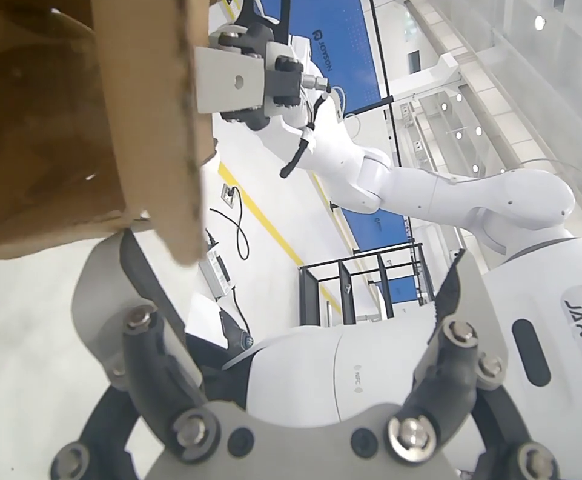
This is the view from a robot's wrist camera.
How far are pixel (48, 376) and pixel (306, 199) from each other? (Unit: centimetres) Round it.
312 cm
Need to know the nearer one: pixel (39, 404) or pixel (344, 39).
Pixel (39, 404)
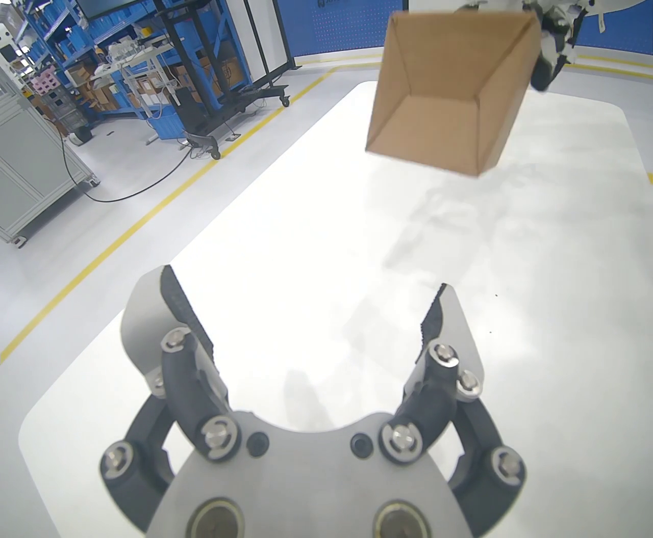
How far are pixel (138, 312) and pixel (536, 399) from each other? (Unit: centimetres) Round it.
28 cm
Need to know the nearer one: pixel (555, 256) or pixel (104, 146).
Pixel (555, 256)
